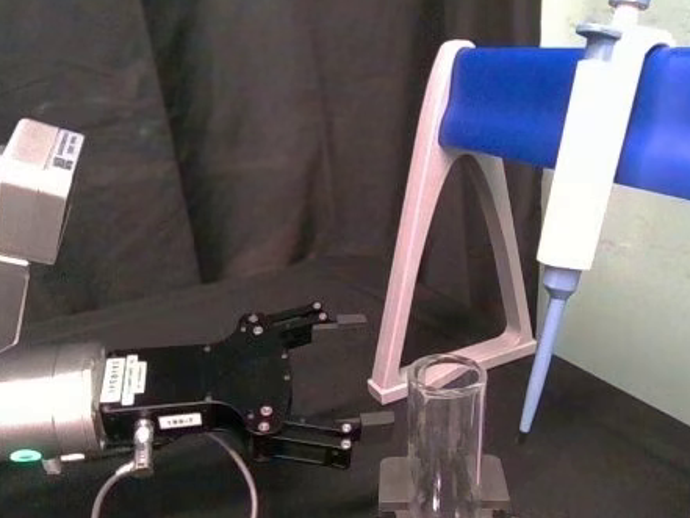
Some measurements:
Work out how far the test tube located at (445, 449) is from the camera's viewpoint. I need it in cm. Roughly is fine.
14 centimeters

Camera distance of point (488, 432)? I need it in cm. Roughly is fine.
47 centimeters

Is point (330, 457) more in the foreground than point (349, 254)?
yes

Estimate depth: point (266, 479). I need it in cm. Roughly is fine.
43 centimeters

